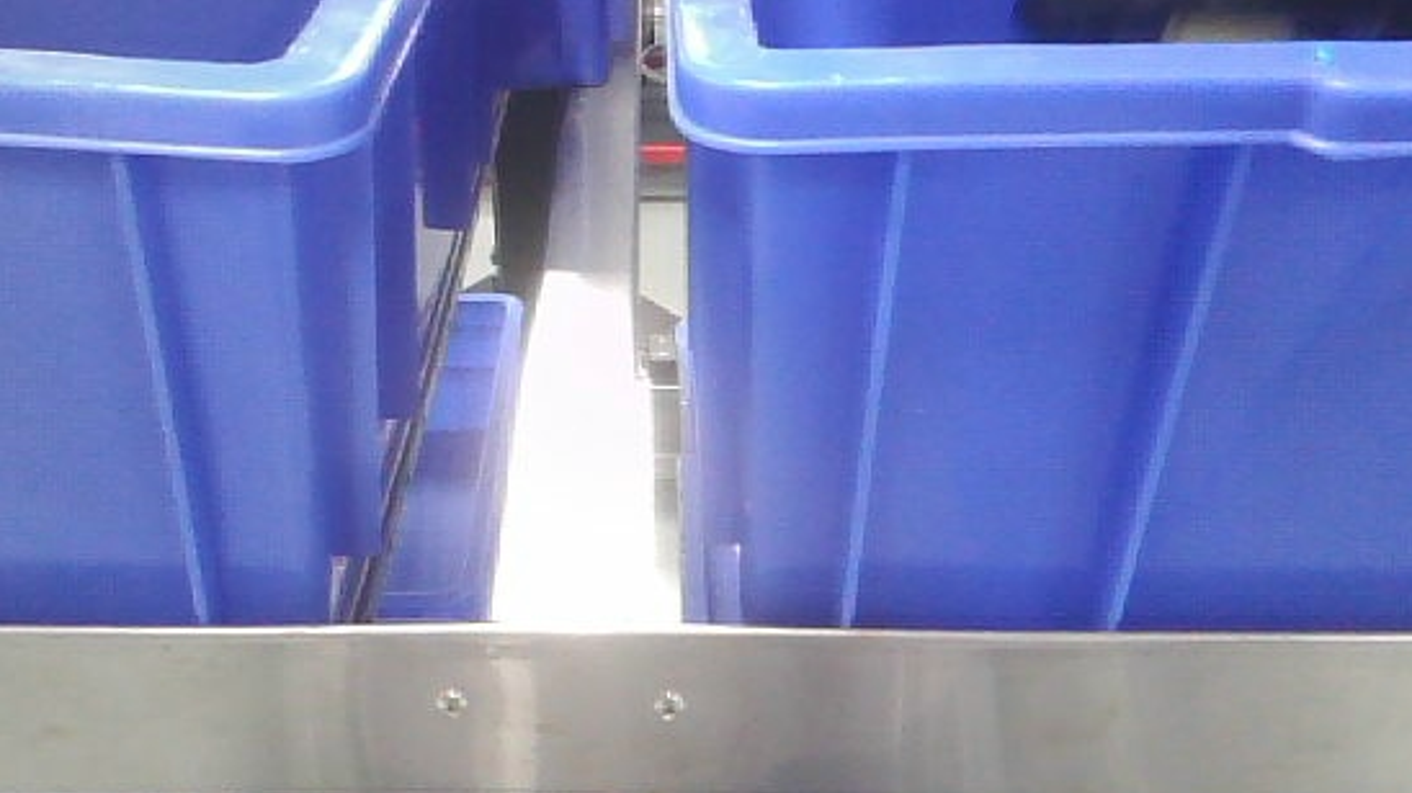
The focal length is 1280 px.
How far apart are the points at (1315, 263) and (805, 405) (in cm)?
11.4
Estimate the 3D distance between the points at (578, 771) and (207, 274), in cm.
16.7
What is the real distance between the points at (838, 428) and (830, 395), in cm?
1.0
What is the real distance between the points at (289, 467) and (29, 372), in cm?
6.4
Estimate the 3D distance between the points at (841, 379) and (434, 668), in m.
0.13
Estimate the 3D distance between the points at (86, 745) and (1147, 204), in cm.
30.2
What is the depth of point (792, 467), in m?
0.31
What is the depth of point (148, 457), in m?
0.31
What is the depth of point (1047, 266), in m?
0.28
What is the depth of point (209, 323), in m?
0.29
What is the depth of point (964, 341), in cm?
28.6
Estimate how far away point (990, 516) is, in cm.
31.4
